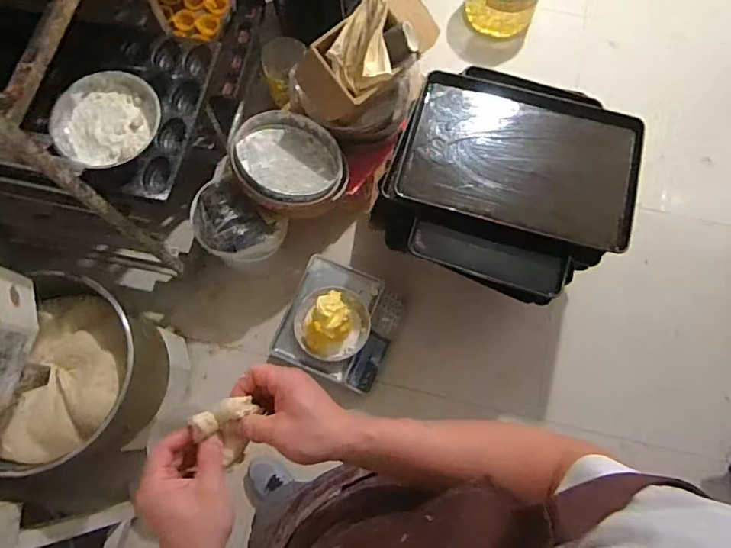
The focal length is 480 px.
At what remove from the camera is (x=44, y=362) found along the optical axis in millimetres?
1097

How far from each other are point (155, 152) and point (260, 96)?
89.3 cm

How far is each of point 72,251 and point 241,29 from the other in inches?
35.83

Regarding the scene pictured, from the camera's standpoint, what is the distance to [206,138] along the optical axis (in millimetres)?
1465

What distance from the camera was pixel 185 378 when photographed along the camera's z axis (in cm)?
147.5

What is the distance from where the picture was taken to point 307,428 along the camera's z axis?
44.8 cm

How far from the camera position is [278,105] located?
67.28 inches

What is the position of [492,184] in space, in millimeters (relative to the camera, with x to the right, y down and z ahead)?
(341, -240, 1288)

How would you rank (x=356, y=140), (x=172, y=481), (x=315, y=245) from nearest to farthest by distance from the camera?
(x=172, y=481) < (x=356, y=140) < (x=315, y=245)

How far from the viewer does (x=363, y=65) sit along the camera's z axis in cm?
131.2

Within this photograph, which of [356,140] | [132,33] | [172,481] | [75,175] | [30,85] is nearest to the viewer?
[172,481]

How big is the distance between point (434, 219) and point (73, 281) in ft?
2.883

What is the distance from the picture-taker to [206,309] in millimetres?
1697

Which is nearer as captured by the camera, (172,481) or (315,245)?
(172,481)

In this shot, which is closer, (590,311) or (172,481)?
(172,481)

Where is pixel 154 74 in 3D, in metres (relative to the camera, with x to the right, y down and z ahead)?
(-0.476, -0.450, 1.084)

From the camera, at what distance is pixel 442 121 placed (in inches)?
51.52

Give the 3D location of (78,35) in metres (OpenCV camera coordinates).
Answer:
(-0.609, -0.507, 1.022)

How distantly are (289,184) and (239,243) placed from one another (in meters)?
0.219

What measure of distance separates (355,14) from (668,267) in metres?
1.312

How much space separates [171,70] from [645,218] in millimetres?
1547

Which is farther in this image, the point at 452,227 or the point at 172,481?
the point at 452,227

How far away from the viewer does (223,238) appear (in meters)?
1.327
